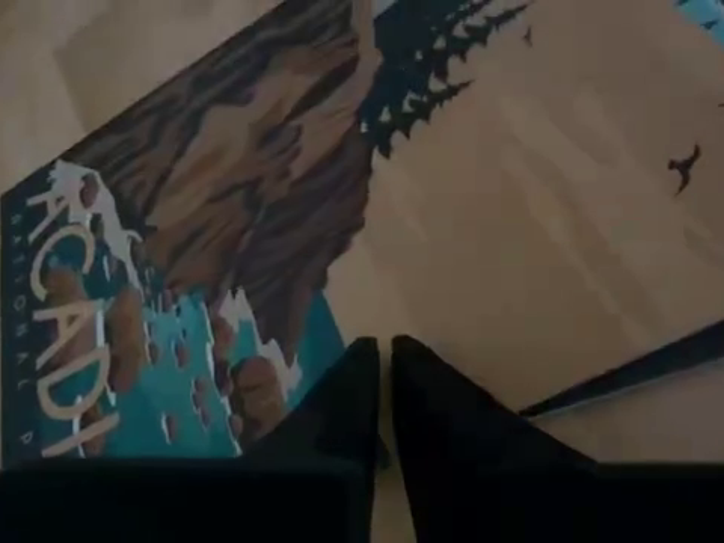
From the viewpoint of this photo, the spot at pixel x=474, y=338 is 5 inches away.
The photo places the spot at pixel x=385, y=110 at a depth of 6 inches.
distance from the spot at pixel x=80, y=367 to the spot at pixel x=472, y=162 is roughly 6 inches
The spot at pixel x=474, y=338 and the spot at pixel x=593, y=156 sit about 2 inches from each other.
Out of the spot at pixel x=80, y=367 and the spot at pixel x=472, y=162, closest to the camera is the spot at pixel x=472, y=162.
